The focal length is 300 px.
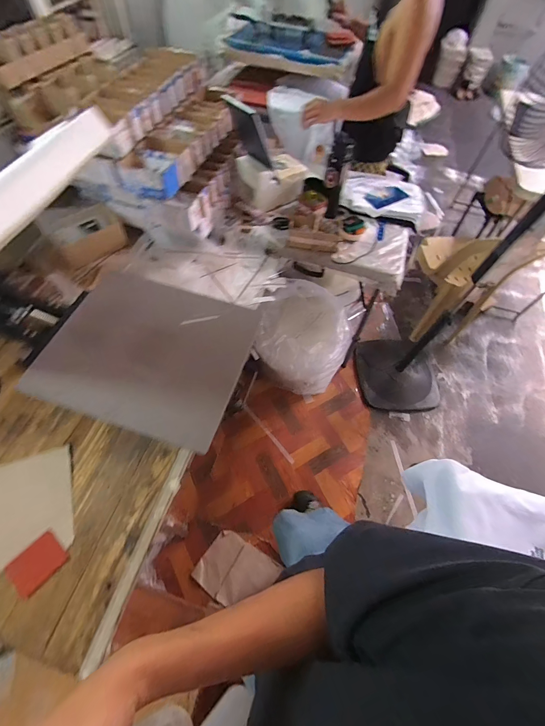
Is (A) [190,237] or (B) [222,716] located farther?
(A) [190,237]

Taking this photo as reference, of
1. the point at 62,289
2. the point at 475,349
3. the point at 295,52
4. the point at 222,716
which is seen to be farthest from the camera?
the point at 475,349

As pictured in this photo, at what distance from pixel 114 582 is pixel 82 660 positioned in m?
0.118

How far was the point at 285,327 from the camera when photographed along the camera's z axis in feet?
4.780

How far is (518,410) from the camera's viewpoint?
1596 millimetres

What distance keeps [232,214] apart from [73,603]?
1163 millimetres

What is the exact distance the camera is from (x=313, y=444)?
142.1 cm

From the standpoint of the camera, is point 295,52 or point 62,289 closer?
point 62,289

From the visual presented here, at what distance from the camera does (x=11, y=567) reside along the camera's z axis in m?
0.600

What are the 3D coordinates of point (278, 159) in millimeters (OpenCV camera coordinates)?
(22, -743, 1090)

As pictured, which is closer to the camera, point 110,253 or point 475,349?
point 110,253

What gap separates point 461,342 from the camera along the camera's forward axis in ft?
6.022

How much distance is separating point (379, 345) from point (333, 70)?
135.0 centimetres

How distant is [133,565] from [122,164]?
1.042 meters

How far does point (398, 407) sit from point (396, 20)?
1.554m

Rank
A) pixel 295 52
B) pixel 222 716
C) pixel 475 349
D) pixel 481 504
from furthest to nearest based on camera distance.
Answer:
pixel 475 349, pixel 295 52, pixel 481 504, pixel 222 716

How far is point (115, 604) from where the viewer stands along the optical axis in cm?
59.4

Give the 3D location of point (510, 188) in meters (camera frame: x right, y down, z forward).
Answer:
(1.266, -0.927, 1.590)

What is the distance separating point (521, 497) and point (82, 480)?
966 millimetres

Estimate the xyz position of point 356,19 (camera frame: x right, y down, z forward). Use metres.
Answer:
(0.368, -1.501, 1.307)

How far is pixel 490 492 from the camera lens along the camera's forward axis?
0.614 metres

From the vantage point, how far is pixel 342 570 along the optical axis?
0.295m

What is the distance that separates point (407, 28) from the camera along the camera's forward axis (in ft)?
3.433
